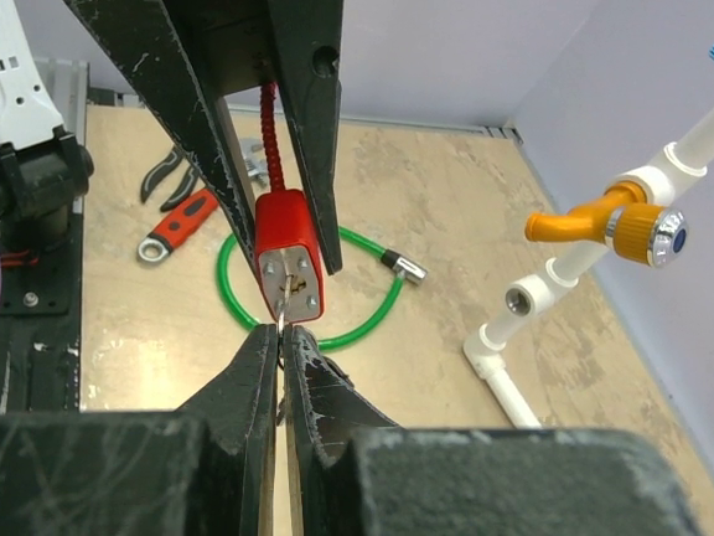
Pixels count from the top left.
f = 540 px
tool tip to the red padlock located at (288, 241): 3 centimetres
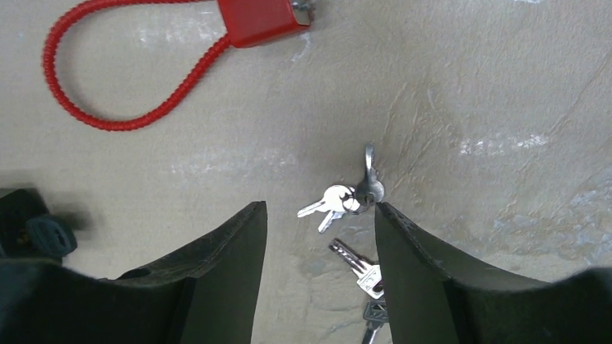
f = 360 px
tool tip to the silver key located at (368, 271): 6 centimetres
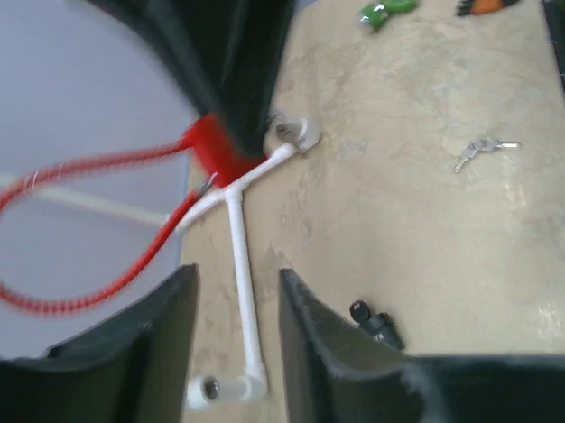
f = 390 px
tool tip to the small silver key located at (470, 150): 45 centimetres
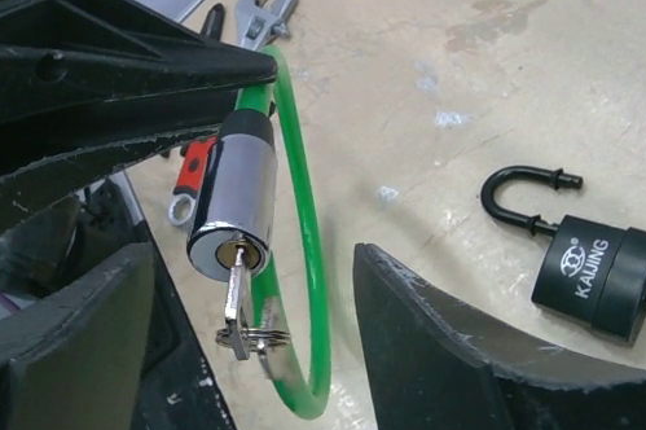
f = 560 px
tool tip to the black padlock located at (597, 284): 22 centimetres
